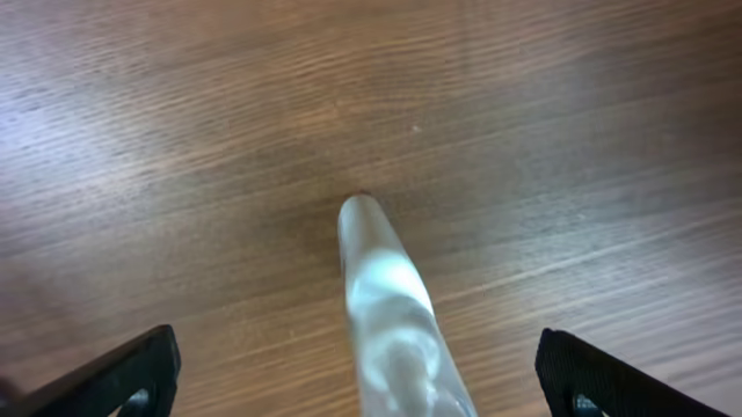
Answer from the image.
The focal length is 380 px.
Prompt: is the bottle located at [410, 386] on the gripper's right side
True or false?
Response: True

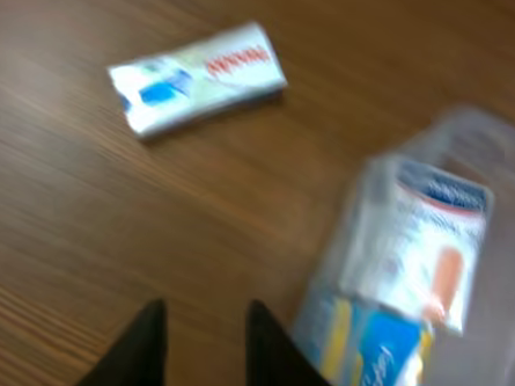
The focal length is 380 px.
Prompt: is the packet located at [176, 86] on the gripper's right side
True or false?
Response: False

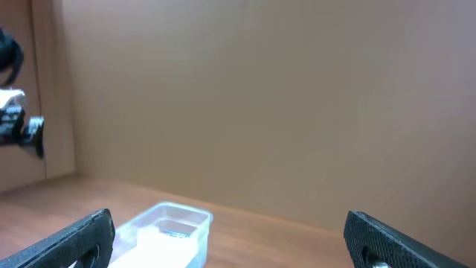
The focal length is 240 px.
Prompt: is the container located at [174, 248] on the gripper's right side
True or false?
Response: False

